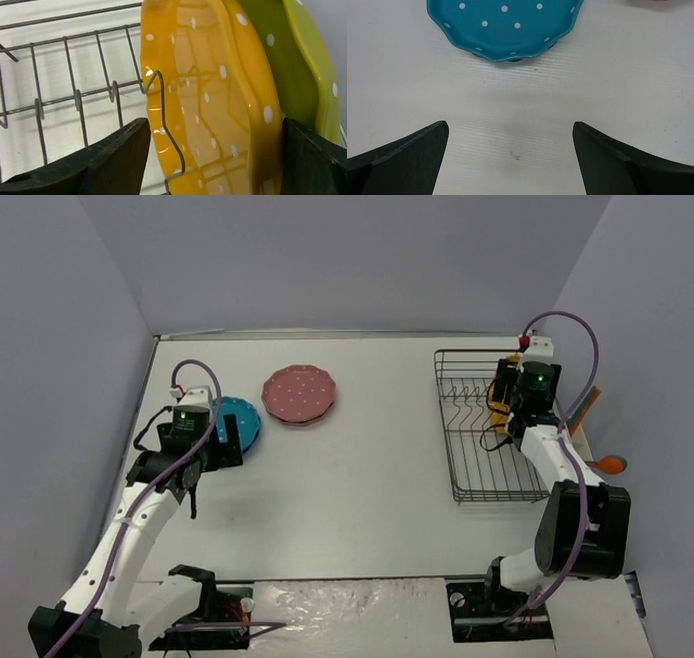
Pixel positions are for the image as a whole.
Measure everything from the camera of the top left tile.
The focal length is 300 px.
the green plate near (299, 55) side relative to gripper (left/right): right
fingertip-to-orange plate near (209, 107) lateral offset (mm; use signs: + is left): 3
